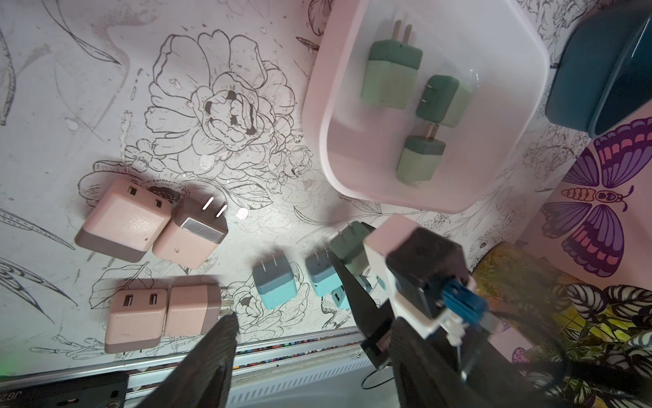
Is it more than 8 centimeters from the camera to the spot at pixel (201, 136)? True or false? True.
What depth would a depth sensor at the camera report for the spot at pixel (329, 262)? In cm, please. Reply in plain English. 27.6 centimeters.
what is distance of the spot at pixel (449, 267) to the camera
In cm, please. Reply in plain English. Approximately 12.4 centimeters.
How much larger is the depth of the spot at pixel (531, 210) than that of the spot at pixel (175, 59)? In cm, please. Reply in plain English. My estimate is 40.0 centimeters.
I'd like the distance from the camera to the spot at pixel (160, 260). In cm, please. Reply in plain English. 20.8 centimeters or so.
From the viewpoint of this shot, is the spot at pixel (163, 157) under 43 centimeters away? True or false? True.
